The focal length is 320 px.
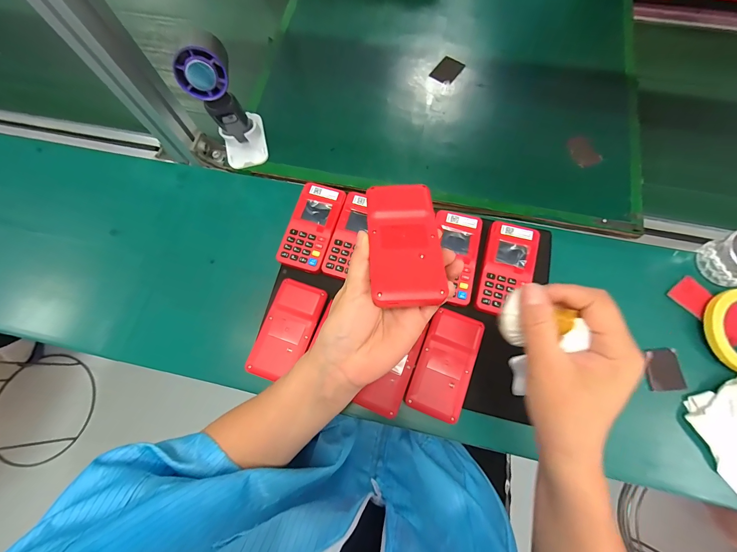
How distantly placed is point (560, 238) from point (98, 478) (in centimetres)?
56.3

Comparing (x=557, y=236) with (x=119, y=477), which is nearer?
(x=119, y=477)

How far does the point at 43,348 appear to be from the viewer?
3.499 feet

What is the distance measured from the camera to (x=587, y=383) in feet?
0.666

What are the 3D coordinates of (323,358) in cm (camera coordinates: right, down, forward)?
(-3.6, 6.6, 25.5)

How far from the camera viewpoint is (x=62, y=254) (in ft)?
2.309

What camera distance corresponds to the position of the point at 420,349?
378 millimetres

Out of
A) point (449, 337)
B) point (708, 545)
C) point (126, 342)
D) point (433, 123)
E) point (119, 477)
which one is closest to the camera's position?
point (119, 477)

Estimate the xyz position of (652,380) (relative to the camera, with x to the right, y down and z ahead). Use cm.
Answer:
(34.1, 12.5, 38.1)

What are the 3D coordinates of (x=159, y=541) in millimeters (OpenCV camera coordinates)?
(-136, 174, 208)

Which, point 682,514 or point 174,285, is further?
point 682,514

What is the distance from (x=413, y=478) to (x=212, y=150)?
53.9cm

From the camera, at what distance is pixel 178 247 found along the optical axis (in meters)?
0.462

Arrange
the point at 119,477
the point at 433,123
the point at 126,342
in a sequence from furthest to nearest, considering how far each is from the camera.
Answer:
1. the point at 433,123
2. the point at 126,342
3. the point at 119,477

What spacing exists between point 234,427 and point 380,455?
18.4cm

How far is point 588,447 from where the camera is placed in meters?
0.210

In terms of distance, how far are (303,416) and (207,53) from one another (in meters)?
0.381

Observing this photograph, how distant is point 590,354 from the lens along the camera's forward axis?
0.687 feet

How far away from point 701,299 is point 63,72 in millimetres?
1484

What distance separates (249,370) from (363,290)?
20.6 cm

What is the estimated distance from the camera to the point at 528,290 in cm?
22.6

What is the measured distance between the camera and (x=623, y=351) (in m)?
0.199

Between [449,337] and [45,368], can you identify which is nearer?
[449,337]
